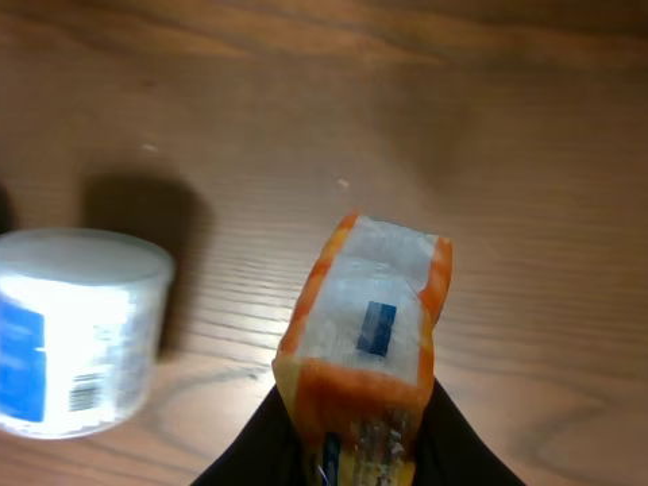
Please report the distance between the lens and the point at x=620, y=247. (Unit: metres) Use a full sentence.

From where the picture was taken, the point at x=620, y=247 is about 0.224 m away.

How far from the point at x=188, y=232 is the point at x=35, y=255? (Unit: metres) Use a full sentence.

The distance from the point at x=35, y=255 to the point at x=188, y=232 is 0.076 m.

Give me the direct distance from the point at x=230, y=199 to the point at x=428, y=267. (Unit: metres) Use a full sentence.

The direct distance between the point at x=230, y=199 and the point at x=428, y=267 works out to 0.185 m.

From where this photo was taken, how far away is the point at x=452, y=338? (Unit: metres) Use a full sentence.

The point at x=452, y=338 lies at roughly 0.247 m from the camera.

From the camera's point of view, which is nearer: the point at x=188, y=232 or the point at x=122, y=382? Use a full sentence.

In the depth comparison of the point at x=188, y=232 and the point at x=122, y=382, the closer one is the point at x=122, y=382.

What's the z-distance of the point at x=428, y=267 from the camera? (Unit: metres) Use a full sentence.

The point at x=428, y=267 has a depth from the camera of 0.088 m.

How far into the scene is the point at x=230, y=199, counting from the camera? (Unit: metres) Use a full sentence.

Looking through the camera, the point at x=230, y=199 is about 0.254 m away.

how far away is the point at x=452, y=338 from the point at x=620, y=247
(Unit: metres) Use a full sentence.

The point at x=620, y=247 and the point at x=452, y=338 are 0.102 m apart.

